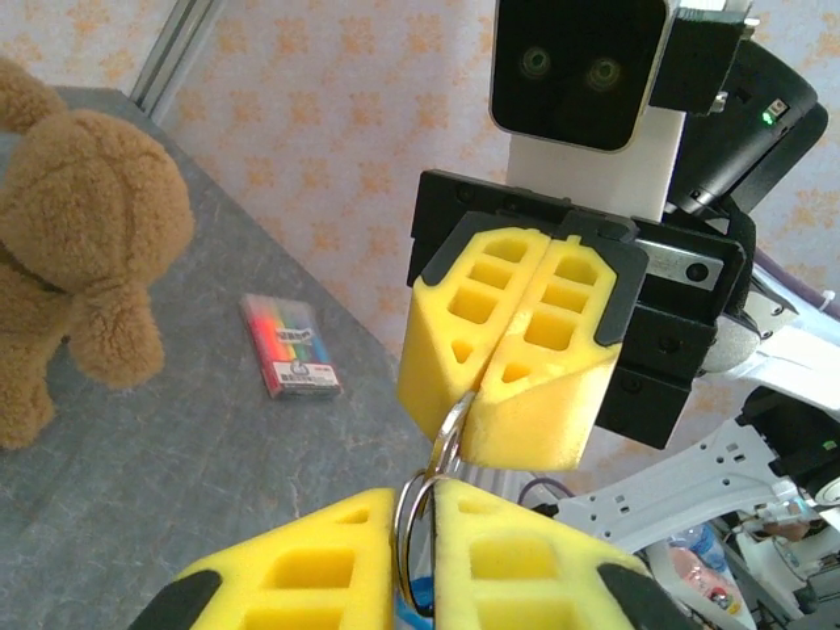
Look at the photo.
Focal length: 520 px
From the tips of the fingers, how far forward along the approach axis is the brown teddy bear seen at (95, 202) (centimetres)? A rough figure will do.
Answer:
22 centimetres
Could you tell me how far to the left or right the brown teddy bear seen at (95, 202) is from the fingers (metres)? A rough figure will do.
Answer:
Left by 0.19 metres
